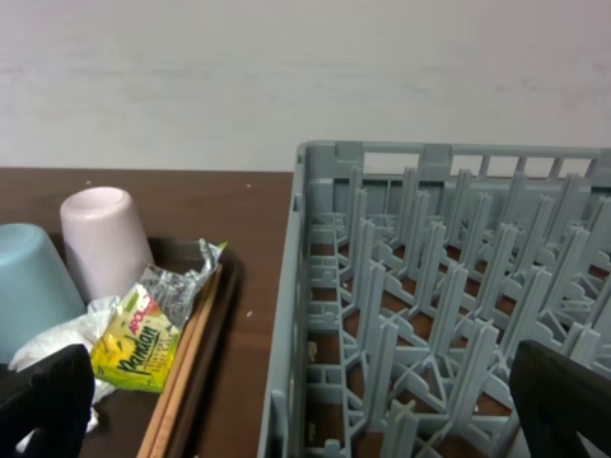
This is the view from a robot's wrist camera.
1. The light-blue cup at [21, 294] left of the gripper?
Yes.
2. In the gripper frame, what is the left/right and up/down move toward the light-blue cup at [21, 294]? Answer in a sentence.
You'd move 0.194 m to the left and 0.088 m down.
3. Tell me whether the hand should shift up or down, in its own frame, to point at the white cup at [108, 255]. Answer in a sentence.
For pointing at the white cup at [108, 255], the required vertical shift in the gripper's frame is down.
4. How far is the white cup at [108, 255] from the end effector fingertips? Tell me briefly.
approx 0.288 m
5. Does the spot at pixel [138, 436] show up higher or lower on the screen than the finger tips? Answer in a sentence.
The spot at pixel [138, 436] is lower in the photo.
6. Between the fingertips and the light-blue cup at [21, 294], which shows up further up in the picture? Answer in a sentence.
In the picture, the light-blue cup at [21, 294] appears further up.
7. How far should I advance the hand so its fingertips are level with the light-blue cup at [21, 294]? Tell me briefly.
Around 0.164 m to go.
